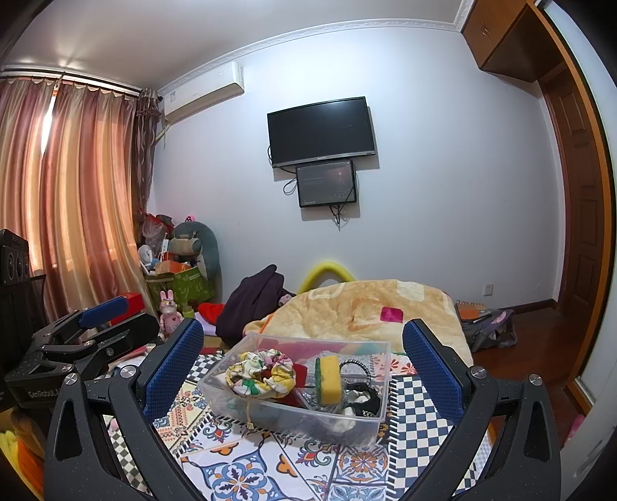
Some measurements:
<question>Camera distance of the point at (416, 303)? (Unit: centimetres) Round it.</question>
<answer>81</answer>
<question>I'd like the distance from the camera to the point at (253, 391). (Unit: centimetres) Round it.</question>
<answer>25</answer>
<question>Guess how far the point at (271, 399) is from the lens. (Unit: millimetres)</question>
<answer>271</answer>
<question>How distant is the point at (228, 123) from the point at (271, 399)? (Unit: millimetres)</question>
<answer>2006</answer>
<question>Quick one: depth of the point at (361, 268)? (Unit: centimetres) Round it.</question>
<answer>167</answer>
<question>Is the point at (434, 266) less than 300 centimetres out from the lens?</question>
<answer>yes</answer>
